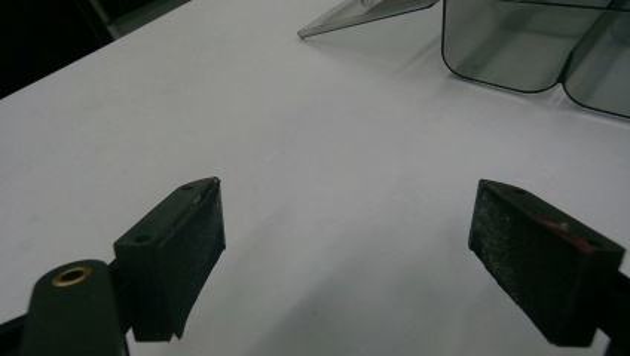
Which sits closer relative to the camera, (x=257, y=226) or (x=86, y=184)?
(x=257, y=226)

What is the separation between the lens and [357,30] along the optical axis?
0.781ft

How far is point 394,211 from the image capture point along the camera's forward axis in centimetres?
13.0

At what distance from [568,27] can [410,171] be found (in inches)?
3.52

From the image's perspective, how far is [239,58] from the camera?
0.246 m

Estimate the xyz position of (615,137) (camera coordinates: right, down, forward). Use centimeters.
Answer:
(12.5, -1.7, 13.2)

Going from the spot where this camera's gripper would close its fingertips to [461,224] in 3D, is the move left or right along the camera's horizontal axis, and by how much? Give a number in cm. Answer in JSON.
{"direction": "right", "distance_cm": 4.5}

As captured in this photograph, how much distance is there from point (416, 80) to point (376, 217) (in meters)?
0.096

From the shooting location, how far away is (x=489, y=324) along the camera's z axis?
97mm

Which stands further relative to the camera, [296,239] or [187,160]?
[187,160]

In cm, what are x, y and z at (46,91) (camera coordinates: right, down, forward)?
(-23.2, -7.5, 27.8)

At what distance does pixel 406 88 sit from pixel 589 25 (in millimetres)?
79

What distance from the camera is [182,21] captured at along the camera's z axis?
12.86 inches

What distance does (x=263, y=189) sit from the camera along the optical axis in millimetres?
151

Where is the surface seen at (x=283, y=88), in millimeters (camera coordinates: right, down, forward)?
(-19, -57, 205)

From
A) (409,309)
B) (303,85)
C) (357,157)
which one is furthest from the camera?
(303,85)

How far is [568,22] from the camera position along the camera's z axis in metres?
0.134

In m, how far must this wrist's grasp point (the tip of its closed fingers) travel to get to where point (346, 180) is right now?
0.033

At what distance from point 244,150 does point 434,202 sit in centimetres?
9.9

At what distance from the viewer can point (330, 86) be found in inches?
7.74

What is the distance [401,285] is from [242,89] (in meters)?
0.162

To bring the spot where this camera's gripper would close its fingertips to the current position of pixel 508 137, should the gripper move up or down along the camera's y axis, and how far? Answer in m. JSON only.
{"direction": "up", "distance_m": 0.025}

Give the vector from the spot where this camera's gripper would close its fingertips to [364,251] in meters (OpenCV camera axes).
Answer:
(0.008, 0.021, 0.008)

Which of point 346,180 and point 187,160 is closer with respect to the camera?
point 346,180

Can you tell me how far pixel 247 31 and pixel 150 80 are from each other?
0.090m

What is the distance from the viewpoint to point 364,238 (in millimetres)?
124

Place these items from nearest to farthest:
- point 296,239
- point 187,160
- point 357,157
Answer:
1. point 296,239
2. point 357,157
3. point 187,160
